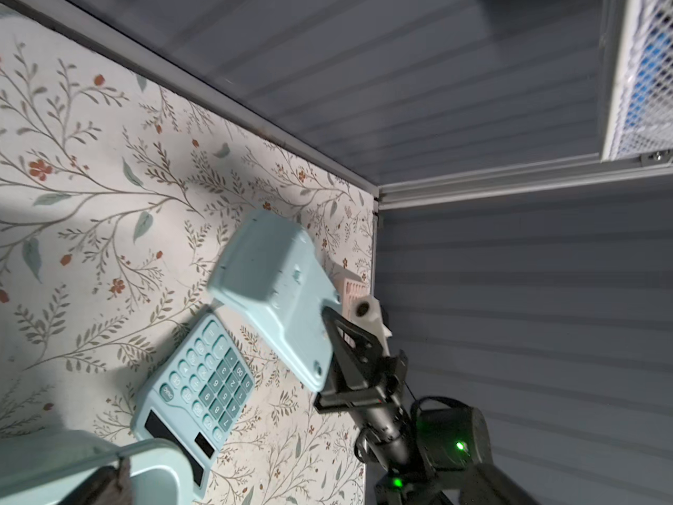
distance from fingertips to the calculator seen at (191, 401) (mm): 294
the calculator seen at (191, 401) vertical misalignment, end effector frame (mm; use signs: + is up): -179
